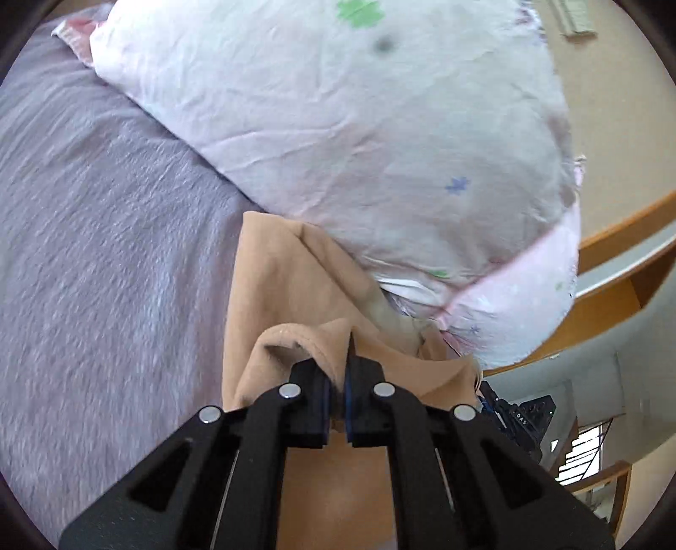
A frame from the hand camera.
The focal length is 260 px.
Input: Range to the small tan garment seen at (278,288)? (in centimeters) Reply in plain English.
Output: About 14.7cm.
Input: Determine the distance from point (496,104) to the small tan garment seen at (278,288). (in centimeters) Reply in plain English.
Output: Estimated: 20.8cm.
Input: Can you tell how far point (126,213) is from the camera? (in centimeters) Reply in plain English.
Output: Its depth is about 10.1cm.
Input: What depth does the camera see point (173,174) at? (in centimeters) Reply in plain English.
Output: It's roughly 13.2cm from the lens.
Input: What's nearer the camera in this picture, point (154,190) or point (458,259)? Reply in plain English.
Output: Should be point (154,190).
